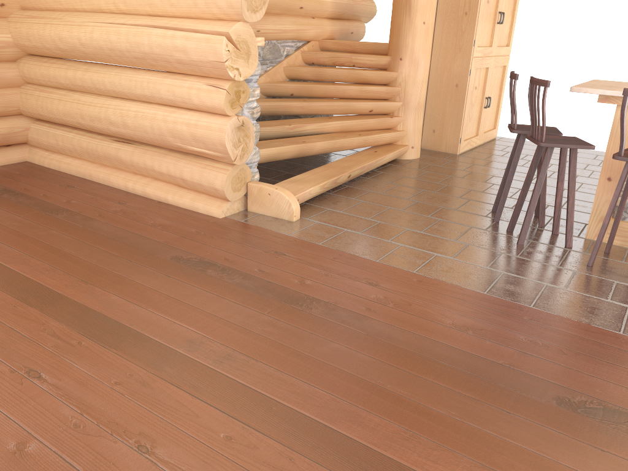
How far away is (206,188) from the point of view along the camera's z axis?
4838mm

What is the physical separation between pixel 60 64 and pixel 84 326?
12.3 ft

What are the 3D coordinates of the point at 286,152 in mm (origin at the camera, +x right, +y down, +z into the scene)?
(-285, -849, 5557)

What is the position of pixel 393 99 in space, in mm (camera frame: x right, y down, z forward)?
(1037, -1774, 7104)

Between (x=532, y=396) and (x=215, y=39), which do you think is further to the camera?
(x=215, y=39)

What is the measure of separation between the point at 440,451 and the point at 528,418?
51 cm

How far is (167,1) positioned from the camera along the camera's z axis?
15.2 ft

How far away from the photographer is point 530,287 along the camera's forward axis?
376 cm

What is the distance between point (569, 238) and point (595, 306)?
1077 mm

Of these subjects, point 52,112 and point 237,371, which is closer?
point 237,371

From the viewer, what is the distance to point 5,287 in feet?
11.2

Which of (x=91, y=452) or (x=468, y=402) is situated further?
(x=468, y=402)

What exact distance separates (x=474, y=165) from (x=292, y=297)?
4.50 meters

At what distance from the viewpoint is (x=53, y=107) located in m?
5.80

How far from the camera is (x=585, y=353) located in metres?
3.00

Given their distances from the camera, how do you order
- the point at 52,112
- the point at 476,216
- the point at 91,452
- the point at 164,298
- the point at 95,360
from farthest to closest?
the point at 52,112 → the point at 476,216 → the point at 164,298 → the point at 95,360 → the point at 91,452

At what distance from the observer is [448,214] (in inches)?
204

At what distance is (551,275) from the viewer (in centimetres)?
396

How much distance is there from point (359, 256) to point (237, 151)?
55.6 inches

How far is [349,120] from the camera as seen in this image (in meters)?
6.62

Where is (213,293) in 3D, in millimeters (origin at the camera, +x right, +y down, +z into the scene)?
(-643, 369, 3467)

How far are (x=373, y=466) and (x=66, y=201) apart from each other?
4025mm

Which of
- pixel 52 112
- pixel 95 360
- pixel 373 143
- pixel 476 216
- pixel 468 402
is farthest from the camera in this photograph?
pixel 373 143
